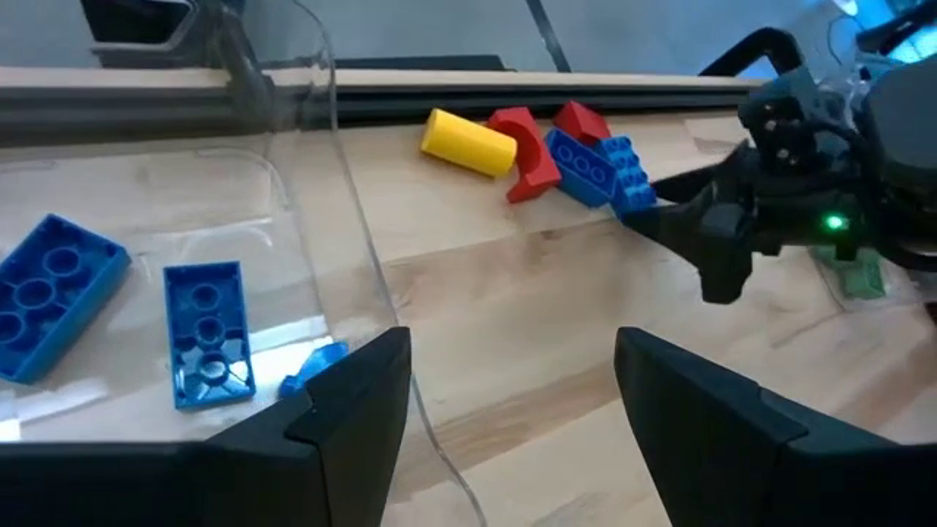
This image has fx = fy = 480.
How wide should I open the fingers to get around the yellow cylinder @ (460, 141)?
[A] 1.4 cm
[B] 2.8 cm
[B]
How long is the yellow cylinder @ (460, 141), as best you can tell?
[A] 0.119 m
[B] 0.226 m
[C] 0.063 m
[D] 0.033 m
[C]
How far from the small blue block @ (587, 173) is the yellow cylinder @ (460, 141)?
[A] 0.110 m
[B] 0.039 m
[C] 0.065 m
[A]
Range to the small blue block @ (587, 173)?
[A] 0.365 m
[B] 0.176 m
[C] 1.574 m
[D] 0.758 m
[A]
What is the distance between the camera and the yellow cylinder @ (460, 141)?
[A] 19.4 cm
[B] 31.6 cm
[B]
